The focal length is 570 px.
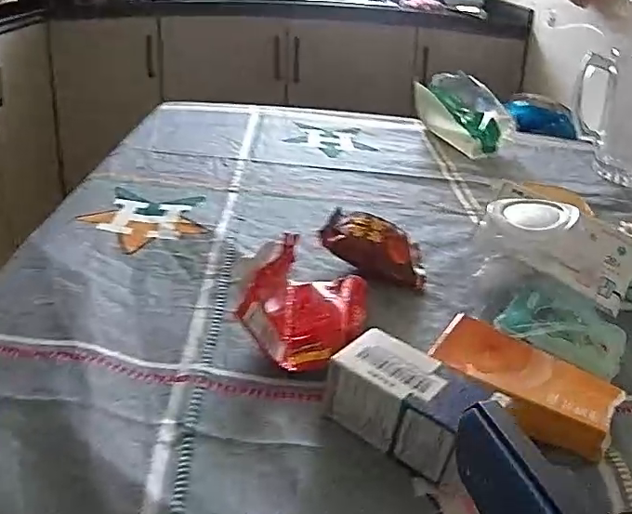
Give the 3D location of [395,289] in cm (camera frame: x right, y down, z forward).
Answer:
(5.2, 2.1, 36.8)

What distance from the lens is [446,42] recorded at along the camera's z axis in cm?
152.5

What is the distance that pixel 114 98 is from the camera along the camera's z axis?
1.59 m

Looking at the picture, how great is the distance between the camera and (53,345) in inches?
10.72

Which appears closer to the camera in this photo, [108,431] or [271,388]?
[108,431]

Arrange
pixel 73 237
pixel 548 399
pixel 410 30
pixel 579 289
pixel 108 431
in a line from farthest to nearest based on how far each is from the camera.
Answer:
pixel 410 30, pixel 73 237, pixel 579 289, pixel 548 399, pixel 108 431

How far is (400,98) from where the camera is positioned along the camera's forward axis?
5.216ft

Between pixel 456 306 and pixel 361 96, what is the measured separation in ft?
4.35

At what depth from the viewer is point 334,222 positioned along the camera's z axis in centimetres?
36.5

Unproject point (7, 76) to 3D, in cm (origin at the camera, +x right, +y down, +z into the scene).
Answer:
(-79.5, -47.8, 128.6)

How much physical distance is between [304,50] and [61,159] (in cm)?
84.7

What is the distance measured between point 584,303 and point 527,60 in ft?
4.58

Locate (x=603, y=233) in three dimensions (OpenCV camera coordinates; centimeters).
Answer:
(18.9, -1.3, 33.9)

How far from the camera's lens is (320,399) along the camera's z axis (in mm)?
272

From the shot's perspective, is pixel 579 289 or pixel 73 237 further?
pixel 73 237

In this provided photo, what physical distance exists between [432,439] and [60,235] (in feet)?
0.94

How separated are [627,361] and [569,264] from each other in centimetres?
7.3

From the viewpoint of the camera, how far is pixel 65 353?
26.9 centimetres

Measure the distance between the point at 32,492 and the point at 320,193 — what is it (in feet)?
1.15

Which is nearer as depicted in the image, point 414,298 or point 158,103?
point 414,298

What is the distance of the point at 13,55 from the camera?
1.30 m

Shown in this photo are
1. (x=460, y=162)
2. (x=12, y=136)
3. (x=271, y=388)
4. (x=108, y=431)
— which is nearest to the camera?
(x=108, y=431)

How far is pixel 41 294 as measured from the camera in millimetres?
309
